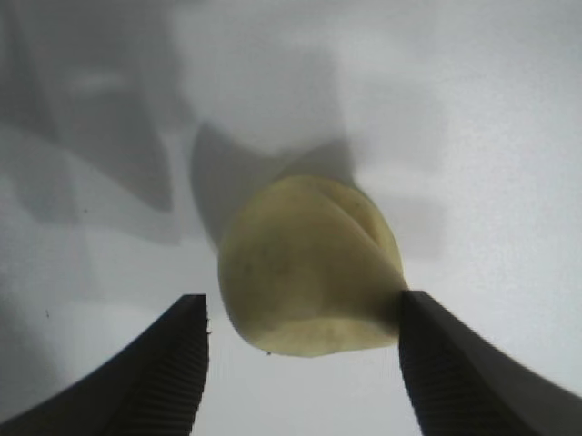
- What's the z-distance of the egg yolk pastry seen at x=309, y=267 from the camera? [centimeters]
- about 11.6 cm
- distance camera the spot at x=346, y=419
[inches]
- about 7.3 in
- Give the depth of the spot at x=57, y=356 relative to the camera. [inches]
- about 7.3 in
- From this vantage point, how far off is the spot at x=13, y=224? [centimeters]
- about 17.0 cm
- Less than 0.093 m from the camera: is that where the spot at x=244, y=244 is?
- no
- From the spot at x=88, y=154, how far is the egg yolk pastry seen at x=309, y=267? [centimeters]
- about 9.3 cm
